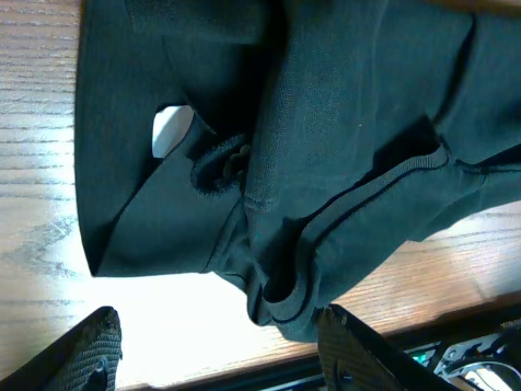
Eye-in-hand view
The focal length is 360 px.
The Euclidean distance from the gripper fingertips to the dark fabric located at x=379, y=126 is 183 mm.
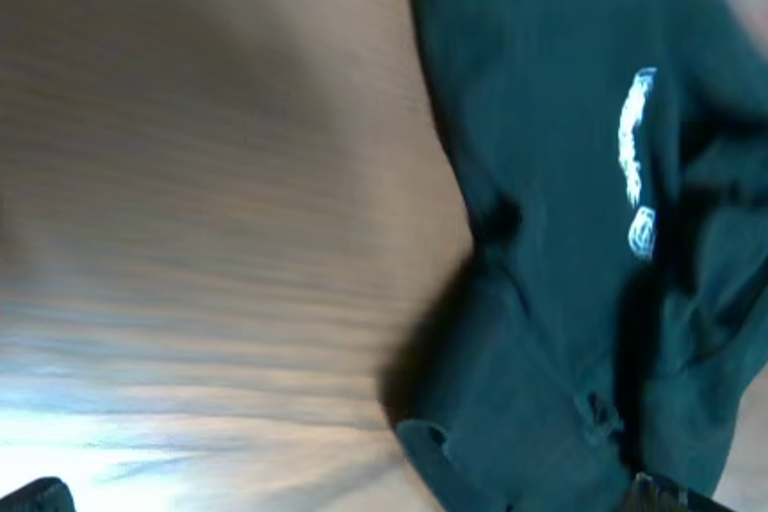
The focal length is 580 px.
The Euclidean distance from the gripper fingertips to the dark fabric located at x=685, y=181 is 289 mm.
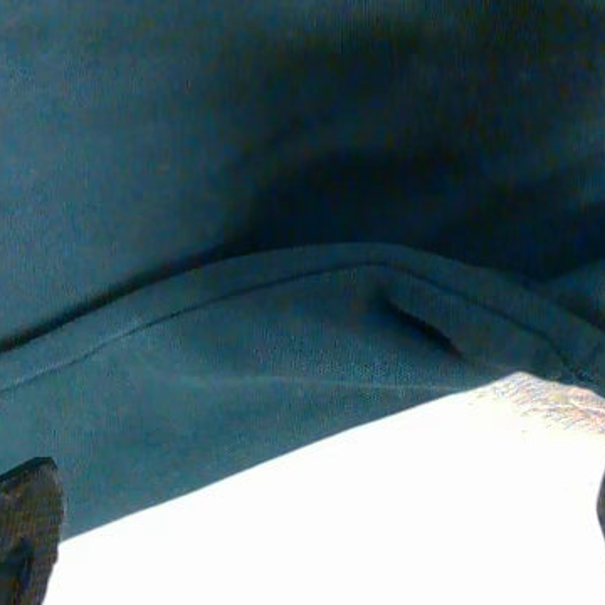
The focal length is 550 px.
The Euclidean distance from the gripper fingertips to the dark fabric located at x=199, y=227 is 99 mm.
